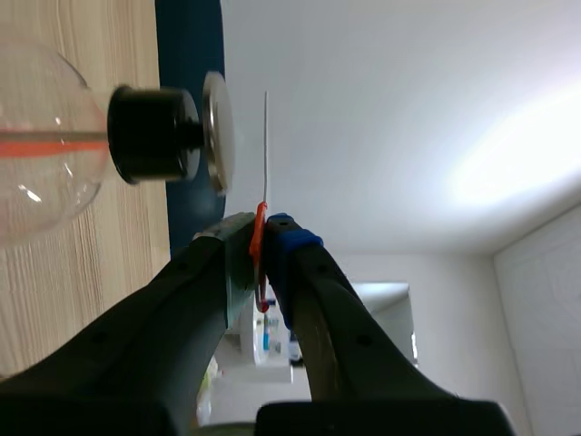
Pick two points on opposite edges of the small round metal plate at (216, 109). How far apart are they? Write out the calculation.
Real span ~ 4.5 cm
Opposite edges: (215, 71), (221, 192)
Span in pixels = sqrt((221 - 215)**2 + (192 - 71)**2) = 121 px
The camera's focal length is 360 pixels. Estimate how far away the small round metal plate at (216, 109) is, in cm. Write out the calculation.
Depth = focal length * real span / span in pixels = 360 * 4.5 / 121 = 13.4 cm
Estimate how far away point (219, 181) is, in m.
0.14
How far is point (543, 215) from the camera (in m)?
2.02
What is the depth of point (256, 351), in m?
2.18
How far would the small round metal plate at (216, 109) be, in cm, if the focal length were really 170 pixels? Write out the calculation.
Depth = focal length * real span / span in pixels = 170 * 4.5 / 121 = 6.3 cm
